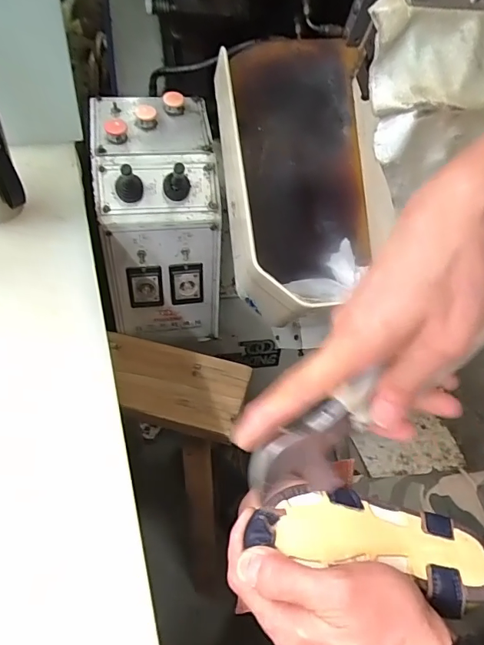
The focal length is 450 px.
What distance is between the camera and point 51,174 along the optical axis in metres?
0.67

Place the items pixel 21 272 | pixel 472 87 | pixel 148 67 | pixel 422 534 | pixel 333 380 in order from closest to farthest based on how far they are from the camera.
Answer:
pixel 333 380
pixel 422 534
pixel 472 87
pixel 21 272
pixel 148 67

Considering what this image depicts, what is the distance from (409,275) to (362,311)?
0.03 m

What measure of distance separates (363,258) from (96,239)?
42.0 cm

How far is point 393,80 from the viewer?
43.4 cm

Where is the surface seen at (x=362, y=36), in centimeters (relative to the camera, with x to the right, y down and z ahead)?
(13.4, -32.0, 50.3)

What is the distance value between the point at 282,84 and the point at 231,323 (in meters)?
0.52

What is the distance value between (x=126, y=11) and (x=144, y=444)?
3.343 feet

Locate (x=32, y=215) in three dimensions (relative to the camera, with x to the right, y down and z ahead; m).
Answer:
(-0.271, -0.139, 0.584)

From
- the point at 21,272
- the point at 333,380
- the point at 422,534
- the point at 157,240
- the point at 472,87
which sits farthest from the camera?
the point at 157,240

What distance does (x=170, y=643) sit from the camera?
2.911 feet

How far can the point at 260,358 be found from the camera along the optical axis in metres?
1.16

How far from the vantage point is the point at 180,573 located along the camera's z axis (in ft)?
3.19

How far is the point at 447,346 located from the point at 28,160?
705mm

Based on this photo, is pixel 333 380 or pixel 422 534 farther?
pixel 422 534

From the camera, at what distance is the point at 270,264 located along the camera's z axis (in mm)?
719

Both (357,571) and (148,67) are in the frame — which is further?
(148,67)

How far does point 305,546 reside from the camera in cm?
28.4

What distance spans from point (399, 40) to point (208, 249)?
0.41 m

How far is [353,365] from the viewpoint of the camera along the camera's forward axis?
0.23m

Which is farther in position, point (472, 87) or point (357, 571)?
point (472, 87)

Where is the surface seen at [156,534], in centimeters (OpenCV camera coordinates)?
(-19.1, 47.3, 100.4)

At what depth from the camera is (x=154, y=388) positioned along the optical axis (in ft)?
2.45
